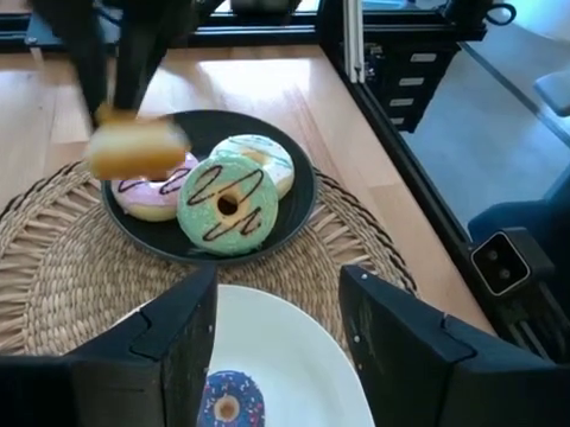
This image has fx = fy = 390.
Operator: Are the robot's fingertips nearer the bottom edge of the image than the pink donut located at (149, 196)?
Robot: Yes.
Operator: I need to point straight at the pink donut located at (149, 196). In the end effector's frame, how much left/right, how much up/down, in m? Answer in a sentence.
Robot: To center the pink donut located at (149, 196) on the tool axis, the gripper moves 0.09 metres left and 0.04 metres down.
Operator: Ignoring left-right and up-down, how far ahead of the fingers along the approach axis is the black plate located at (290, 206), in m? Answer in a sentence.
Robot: The gripper's remaining advance to be level with the black plate located at (290, 206) is 0.24 metres.
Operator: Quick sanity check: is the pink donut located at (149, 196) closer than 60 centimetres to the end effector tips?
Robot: Yes.
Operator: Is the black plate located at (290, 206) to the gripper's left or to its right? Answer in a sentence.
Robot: The lateral correction needed for the black plate located at (290, 206) is to the right.
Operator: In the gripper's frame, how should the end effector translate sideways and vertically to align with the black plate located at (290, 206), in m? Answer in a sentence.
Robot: To line the gripper up with the black plate located at (290, 206) in its own frame, it should move 0.03 metres right and 0.06 metres down.
